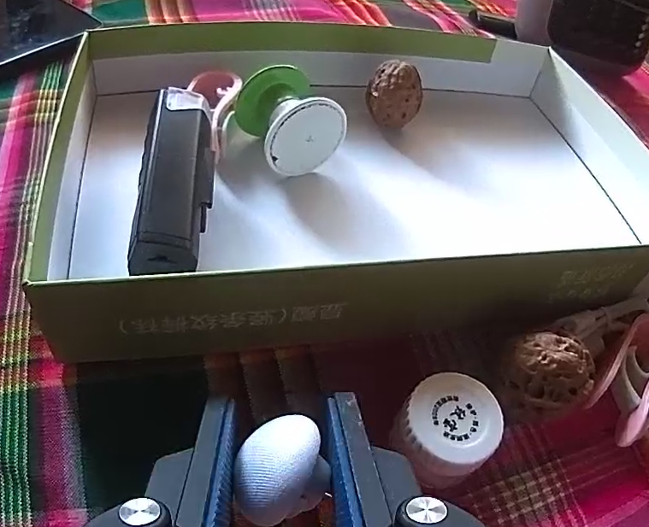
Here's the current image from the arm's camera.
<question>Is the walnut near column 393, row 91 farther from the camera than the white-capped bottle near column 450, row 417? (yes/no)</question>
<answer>yes</answer>
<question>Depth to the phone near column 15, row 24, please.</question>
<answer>25.5 cm</answer>
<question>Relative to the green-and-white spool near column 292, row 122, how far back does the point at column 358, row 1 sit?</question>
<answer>16.8 cm</answer>
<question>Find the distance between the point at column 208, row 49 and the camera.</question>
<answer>22.0 cm</answer>
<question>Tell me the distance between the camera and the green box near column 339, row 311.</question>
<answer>14.1 cm</answer>
